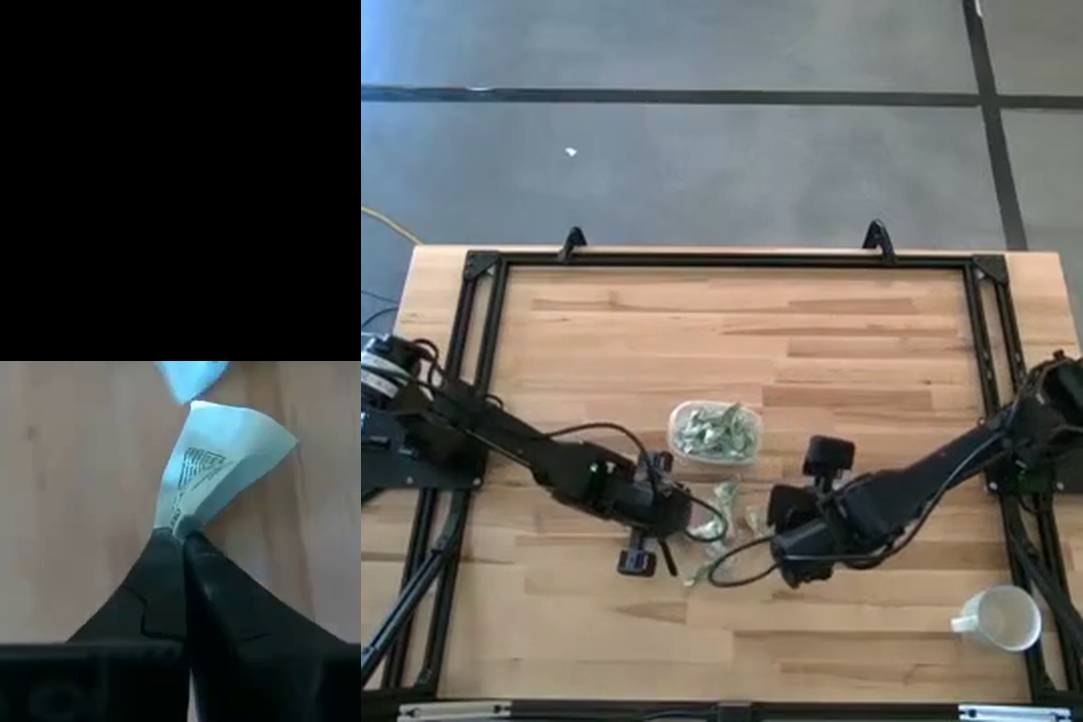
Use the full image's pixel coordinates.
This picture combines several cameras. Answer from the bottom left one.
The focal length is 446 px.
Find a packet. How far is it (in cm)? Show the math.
Location: (184, 508)
Edges: (200, 527), (251, 409)
Size in pixels = √((251 − 200)² + (527 − 409)²) = 129 px
Real size ≈ 3.2 cm
Depth = focal length × real size ÷ size in pixels = 446 × 3.2 ÷ 129 = 11.1 cm
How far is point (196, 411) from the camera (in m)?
0.114
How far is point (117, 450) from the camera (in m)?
0.117
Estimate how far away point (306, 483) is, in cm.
11.5
